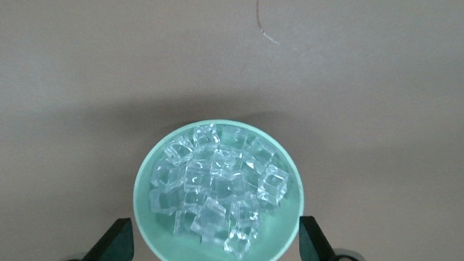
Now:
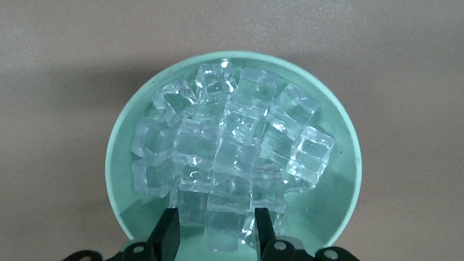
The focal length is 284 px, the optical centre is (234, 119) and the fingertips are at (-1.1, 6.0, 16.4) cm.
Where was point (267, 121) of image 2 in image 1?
[243, 161]
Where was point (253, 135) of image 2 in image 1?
[232, 171]
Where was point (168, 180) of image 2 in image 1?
[174, 203]
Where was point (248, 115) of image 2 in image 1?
[228, 157]
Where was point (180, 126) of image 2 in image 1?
[185, 166]
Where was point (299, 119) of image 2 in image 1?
[263, 160]
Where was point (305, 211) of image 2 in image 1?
[272, 225]
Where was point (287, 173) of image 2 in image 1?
[257, 198]
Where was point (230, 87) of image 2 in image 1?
[216, 140]
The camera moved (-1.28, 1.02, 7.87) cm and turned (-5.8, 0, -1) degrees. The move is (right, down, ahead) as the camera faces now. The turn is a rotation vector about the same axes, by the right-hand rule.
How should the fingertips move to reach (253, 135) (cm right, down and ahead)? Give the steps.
In image 1: (232, 171)
Lens distortion: small
With the camera's turn undone = (232, 171) rotated by (5.8, 0, 1) degrees = (231, 142)
Disparity in x = 231 - 253 = -22 px
Pixels from centre = 231 - 234 = -3 px
Depth = (focal length * move right - pixels from centre * move ahead) / disparity = (284 * (-1.28) - (-3) * 7.87) / (-22) = (-363.52 - (-23.61)) / (-22) = -339.91 / (-22) = 15.5 cm
Right of the camera = (x - centre x) * depth / focal length = (253 - 234) * 15.5 / 284 = 1.0 cm
Down from the camera = (y - centre y) * depth / focal length = (135 - 119) * 15.5 / 284 = 0.9 cm
From the fingertips = (right, down, depth) - fingertips = (1.0, 0.9, 15.5) - (-1.1, 6.0, 16.4) = (2.1, -5.1, -0.9) cm
Between the fingers? no
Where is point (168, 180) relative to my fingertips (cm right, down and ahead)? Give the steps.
In image 1: (174, 203)
Lens distortion: small
With the camera's turn undone = (174, 203) rotated by (5.8, 0, 1) degrees = (174, 172)
Disparity in y = 172 - 180 = -8 px, too small to triangulate
Estimated depth ~ 16.5 cm
Right of the camera = (x - centre x) * depth / focal length = (168 - 234) * 16.5 / 284 = -3.8 cm
Down from the camera = (y - centre y) * depth / focal length = (180 - 119) * 16.5 / 284 = 3.5 cm
From the fingertips = (right, down, depth) - fingertips = (-3.8, 3.5, 16.5) - (-1.1, 6.0, 16.4) = (-2.7, -2.5, 0.1) cm
Between the fingers? no
